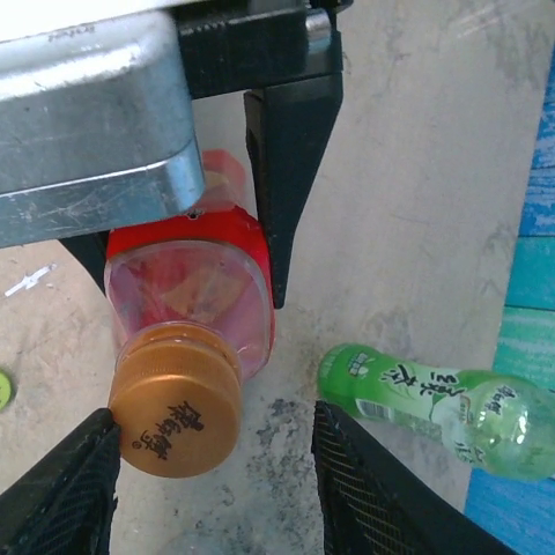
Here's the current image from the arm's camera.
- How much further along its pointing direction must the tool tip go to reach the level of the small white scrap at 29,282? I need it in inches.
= 7.6
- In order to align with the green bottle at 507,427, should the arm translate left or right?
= right
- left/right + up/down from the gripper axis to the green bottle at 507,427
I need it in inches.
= right 7.1, down 5.5
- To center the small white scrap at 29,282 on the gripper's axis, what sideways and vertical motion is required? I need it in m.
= left 0.125, down 0.072
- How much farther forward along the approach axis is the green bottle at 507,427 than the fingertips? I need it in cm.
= 13.6
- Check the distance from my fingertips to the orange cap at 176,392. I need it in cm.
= 1.2
